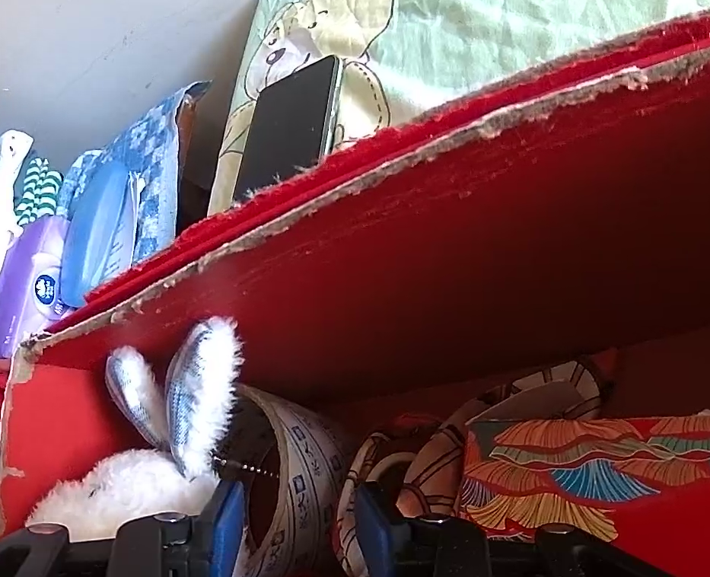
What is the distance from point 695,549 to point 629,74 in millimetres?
106

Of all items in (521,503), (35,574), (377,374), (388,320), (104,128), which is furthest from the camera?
(104,128)

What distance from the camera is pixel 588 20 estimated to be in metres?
0.255

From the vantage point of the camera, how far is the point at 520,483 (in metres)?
0.146

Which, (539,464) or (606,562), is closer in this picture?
(606,562)

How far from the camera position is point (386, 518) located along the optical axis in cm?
10.1

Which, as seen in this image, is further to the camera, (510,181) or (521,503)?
(521,503)

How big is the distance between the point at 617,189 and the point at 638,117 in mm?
21

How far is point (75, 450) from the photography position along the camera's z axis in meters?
0.197

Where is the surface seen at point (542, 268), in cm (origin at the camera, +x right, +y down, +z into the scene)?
(4.7, -0.6, 13.8)

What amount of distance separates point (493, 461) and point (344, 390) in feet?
0.268

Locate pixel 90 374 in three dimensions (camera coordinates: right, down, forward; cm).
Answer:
(-10.8, 3.4, 21.3)

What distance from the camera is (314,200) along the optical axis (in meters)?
0.118

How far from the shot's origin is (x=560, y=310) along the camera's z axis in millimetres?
159

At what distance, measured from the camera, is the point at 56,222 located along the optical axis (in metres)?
0.502

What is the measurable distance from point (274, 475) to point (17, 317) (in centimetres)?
39.4

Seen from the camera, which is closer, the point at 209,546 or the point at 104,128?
the point at 209,546

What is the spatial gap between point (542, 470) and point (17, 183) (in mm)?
666

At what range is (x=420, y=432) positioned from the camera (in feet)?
0.587

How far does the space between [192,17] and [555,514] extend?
58.7 centimetres

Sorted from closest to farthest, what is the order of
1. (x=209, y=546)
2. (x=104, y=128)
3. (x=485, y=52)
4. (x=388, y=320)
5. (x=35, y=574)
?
1. (x=35, y=574)
2. (x=209, y=546)
3. (x=388, y=320)
4. (x=485, y=52)
5. (x=104, y=128)

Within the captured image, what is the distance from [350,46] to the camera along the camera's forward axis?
14.25 inches

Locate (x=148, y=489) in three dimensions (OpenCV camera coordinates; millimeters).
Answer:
(-60, 58, 149)
